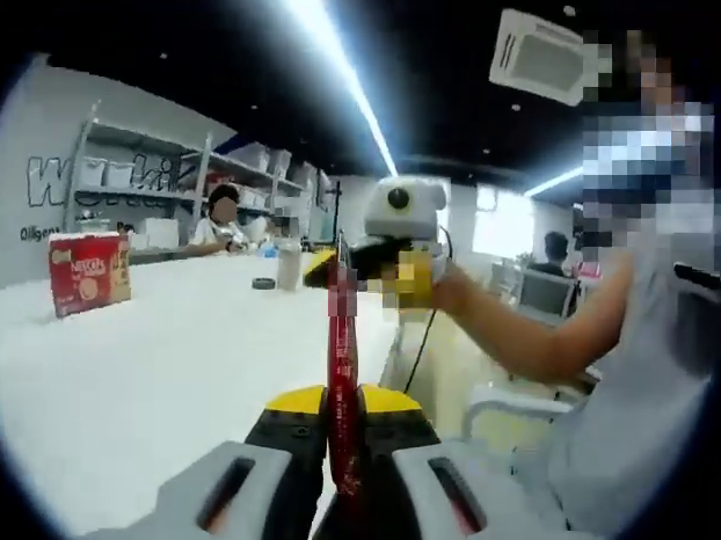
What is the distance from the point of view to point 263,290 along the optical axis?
736 millimetres

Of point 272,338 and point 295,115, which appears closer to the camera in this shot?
point 272,338

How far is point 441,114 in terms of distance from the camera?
9.274 ft

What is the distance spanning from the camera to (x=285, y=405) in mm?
85

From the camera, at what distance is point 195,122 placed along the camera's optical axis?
93.15 inches

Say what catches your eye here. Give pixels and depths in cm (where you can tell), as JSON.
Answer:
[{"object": "white table", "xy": [161, 374], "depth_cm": 22.6}, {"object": "white cup", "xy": [289, 265], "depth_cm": 75.5}, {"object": "red coffee stick pouch", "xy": [342, 352], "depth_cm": 11.5}, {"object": "red coffee box", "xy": [89, 271]}]

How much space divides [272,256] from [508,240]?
5.416m

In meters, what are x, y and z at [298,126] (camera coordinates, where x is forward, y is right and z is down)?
(3.514, -1.014, -2.409)

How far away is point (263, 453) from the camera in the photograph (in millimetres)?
49

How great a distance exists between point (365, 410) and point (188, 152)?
3.181m

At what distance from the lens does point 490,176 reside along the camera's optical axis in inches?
189.44

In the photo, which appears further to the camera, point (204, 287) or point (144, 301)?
point (204, 287)

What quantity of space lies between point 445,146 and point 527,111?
2.033 meters

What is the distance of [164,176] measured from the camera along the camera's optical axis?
212.9 cm

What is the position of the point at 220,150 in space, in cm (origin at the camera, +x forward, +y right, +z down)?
(302.3, -214.5, -188.4)

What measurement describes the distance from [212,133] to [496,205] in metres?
6.046

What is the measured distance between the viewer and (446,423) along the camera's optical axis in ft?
4.106

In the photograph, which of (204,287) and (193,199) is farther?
(193,199)
